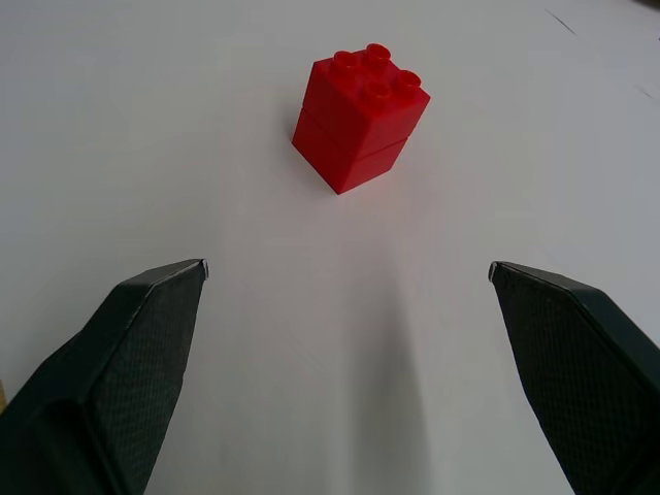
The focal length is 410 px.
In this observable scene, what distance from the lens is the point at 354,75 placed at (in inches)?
5.59

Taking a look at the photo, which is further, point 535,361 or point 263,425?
point 263,425

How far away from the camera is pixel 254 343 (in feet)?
0.385

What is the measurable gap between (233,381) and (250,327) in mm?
17

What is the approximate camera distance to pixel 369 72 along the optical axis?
0.145 meters

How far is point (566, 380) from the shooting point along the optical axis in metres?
0.070

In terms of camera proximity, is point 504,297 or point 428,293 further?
point 428,293

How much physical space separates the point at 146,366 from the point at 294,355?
2.26 inches

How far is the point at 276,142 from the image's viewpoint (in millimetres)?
171

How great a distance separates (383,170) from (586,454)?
0.130 m

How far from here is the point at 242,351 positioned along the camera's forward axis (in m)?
0.115

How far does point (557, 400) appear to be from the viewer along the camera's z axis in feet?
0.237

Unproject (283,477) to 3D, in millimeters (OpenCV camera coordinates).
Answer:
(-11, 58, 101)

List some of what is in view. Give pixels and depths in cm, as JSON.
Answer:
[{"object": "red cube", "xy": [361, 121], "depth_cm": 13.7}]

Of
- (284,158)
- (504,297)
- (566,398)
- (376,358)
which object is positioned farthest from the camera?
(284,158)

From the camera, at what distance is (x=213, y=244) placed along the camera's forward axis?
133 millimetres

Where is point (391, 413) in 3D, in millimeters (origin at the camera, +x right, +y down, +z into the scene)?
(19, 49, 118)

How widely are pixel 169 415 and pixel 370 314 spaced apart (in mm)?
75
